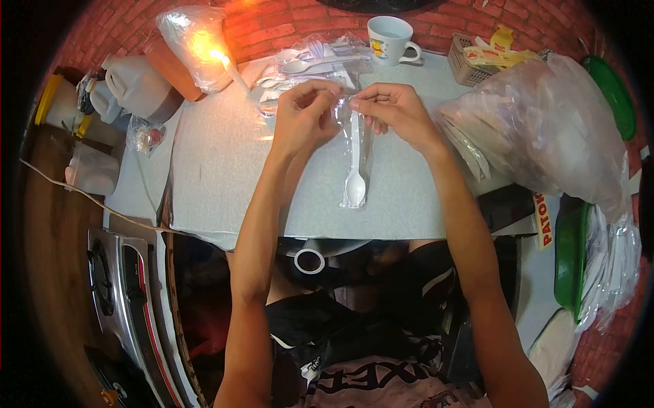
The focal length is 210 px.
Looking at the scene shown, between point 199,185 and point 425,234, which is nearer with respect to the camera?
point 425,234

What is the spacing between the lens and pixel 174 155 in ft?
1.276

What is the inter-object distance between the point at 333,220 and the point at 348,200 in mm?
42

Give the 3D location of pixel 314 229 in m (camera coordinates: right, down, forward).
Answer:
(-0.037, 0.034, 0.347)

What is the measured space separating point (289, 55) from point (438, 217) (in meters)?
0.423

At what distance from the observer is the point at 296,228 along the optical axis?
34.9 cm

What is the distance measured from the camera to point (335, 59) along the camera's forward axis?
32.3 cm

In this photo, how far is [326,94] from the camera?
0.255 metres

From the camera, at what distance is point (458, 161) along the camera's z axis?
0.330 metres

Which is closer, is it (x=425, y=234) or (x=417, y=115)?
(x=417, y=115)

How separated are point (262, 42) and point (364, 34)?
0.772ft

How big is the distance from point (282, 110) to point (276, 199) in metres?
0.134

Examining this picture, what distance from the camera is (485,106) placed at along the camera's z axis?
0.237m

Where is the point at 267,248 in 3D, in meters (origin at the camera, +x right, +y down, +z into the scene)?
(-0.109, 0.063, 0.315)

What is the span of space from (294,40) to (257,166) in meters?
0.313

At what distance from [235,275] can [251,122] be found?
297 mm

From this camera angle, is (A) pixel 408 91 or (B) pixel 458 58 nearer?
(A) pixel 408 91

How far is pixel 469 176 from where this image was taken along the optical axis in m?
0.326

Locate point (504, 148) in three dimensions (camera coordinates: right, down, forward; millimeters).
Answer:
(262, -94, 237)

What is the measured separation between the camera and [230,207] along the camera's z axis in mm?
365

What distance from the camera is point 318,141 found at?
1.199 feet
